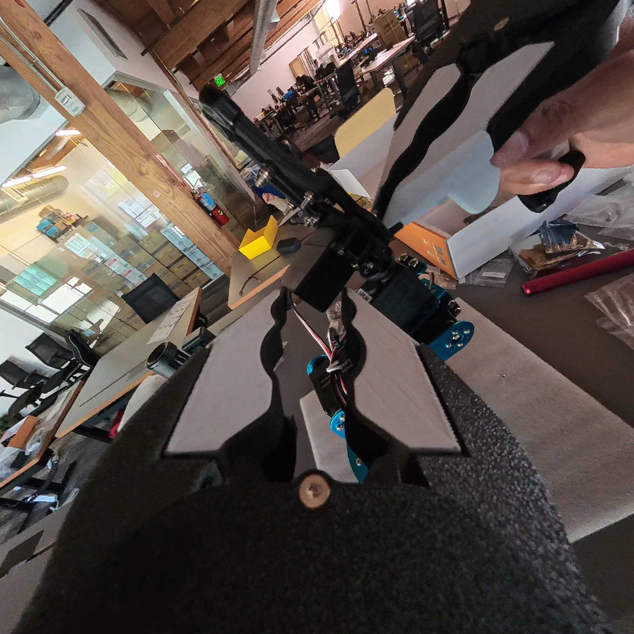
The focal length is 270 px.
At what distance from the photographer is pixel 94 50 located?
107.26 inches

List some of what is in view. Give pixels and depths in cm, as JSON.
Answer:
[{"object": "black servo", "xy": [320, 283], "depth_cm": 13.1}, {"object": "red rod", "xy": [581, 273], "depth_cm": 33.9}, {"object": "white mat", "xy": [567, 450], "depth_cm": 25.5}]

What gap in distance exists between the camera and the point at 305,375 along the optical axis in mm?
505

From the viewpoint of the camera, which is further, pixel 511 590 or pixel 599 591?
pixel 599 591

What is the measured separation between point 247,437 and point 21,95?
411.8 centimetres

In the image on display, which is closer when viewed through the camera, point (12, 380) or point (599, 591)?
point (599, 591)

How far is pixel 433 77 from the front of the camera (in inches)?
6.14

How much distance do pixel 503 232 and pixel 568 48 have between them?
365 millimetres

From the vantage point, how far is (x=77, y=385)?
2.527 m

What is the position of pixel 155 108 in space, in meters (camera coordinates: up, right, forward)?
(2.892, -2.240, 3.740)

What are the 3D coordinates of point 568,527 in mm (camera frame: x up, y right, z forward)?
(-176, 211, 227)

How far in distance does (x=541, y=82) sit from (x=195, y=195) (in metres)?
2.804

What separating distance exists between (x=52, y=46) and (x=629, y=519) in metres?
3.102

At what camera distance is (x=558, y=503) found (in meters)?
0.239

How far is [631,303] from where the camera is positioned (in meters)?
0.302

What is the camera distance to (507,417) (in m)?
0.296

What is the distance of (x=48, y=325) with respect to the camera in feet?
14.226

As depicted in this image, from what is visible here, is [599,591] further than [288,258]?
No
